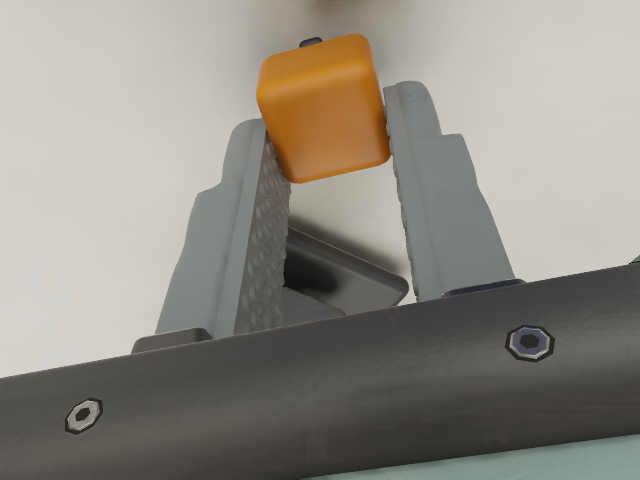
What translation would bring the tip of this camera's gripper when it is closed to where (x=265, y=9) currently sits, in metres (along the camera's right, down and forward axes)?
(-0.018, -0.033, 0.000)

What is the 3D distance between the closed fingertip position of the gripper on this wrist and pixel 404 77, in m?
0.029

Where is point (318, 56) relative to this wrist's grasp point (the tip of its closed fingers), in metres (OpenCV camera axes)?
(-0.004, -0.015, -0.017)

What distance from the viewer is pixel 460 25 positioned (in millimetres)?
153

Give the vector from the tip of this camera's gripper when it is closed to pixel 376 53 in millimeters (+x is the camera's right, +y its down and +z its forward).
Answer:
(12, -24, 8)

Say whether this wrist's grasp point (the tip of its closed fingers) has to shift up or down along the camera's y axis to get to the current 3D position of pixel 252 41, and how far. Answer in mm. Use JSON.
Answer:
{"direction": "up", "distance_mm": 26}

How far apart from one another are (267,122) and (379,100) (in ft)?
0.086

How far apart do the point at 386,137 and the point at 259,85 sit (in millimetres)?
32

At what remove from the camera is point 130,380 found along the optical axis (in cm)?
7.0

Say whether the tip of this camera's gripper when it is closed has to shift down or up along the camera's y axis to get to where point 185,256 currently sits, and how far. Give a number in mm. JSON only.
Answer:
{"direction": "down", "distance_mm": 30}

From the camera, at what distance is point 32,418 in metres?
0.069

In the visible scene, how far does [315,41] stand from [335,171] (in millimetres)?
31

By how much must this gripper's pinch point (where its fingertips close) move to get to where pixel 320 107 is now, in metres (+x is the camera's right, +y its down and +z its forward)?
(-0.004, -0.003, -0.020)

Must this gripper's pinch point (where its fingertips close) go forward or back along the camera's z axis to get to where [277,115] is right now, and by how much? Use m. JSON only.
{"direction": "back", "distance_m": 0.019}

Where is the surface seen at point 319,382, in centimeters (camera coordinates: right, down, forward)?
(0.0, 1.5, 6.2)

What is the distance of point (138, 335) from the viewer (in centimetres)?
23.1

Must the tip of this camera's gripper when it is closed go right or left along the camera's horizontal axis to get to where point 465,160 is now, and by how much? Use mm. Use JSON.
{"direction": "right", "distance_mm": 23}

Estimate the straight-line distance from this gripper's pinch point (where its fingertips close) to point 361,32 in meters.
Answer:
0.029

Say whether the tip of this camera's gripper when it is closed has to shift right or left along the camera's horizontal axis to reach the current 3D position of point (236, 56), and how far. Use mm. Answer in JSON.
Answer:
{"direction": "left", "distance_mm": 27}

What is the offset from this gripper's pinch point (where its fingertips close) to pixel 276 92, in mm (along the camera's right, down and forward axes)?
(-13, -6, -22)
